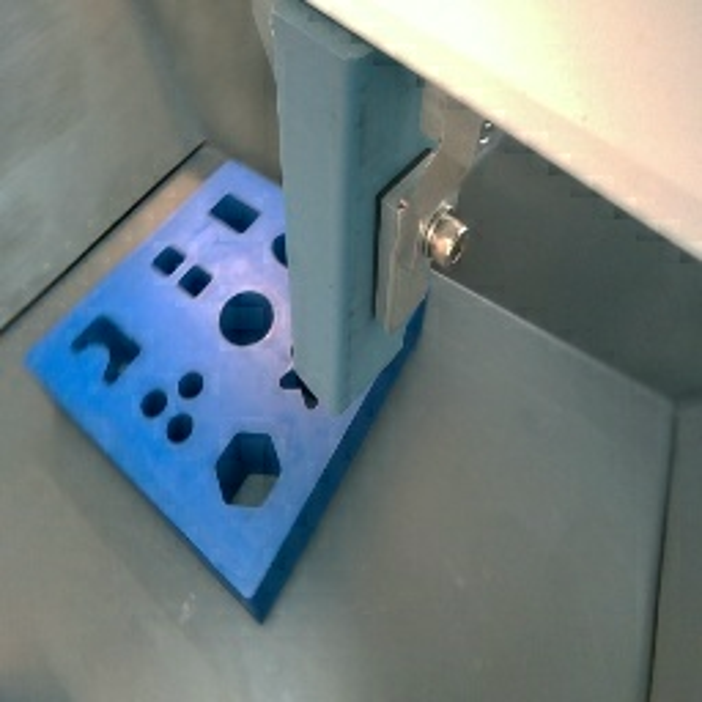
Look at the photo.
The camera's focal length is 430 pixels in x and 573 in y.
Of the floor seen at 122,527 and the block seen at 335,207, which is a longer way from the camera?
the floor
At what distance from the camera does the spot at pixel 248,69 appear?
approximately 45.6 cm
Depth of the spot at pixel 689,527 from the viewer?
approximately 29.6 cm
